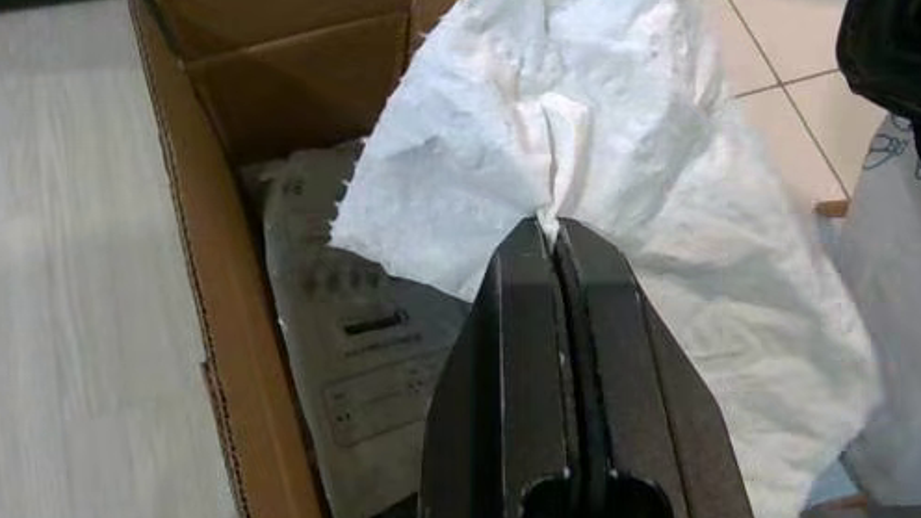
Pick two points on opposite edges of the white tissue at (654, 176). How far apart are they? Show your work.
Actual size: about 9.1 cm
Edge pixels: (439, 25), (860, 322)
Apparent size = sqrt((860 - 439)^2 + (322 - 25)^2) = 515 px
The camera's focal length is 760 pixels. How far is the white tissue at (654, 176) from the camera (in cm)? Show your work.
Distance from the camera = focal length * actual size / apparent size = 760 * 9.1 / 515 = 13.4 cm
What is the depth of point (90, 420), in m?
0.70
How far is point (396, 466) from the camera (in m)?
0.59
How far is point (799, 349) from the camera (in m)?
0.13
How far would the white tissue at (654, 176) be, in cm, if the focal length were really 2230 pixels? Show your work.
Distance from the camera = focal length * actual size / apparent size = 2230 * 9.1 / 515 = 39.4 cm
